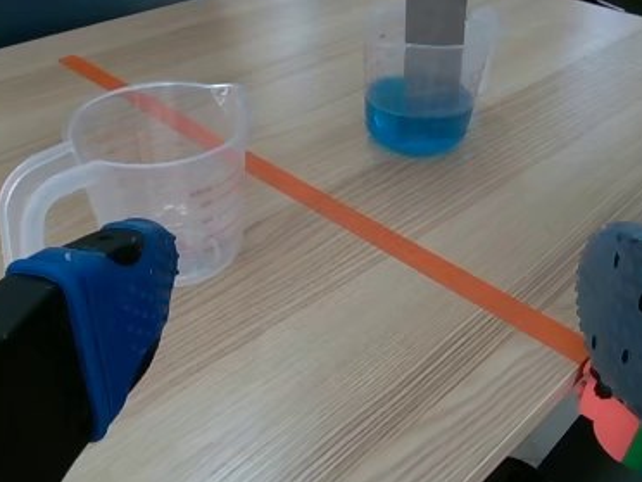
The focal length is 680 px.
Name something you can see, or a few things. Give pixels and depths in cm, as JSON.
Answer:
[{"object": "table", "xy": [275, 412], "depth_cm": 30.1}]

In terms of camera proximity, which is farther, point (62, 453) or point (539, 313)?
point (539, 313)

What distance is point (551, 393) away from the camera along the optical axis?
12.35 inches

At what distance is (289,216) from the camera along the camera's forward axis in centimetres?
42.8

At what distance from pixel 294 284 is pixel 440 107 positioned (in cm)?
17.2

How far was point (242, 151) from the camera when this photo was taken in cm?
34.3

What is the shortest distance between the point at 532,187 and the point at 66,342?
1.352 ft

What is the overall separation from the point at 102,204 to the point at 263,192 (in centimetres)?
13.7

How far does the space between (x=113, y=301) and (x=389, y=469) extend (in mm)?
201

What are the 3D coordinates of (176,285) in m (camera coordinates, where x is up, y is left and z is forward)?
(-0.025, 0.078, 0.368)

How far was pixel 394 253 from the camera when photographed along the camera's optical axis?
39.9cm

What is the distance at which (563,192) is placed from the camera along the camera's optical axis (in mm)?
460

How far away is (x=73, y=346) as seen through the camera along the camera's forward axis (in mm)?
98

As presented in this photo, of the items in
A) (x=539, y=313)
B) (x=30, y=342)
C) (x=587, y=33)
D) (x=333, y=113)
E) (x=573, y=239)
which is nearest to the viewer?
(x=30, y=342)

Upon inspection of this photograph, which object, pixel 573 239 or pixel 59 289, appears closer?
pixel 59 289

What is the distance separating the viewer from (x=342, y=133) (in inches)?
20.61

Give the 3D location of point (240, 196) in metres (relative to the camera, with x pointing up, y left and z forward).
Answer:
(0.024, 0.043, 0.366)

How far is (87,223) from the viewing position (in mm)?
418
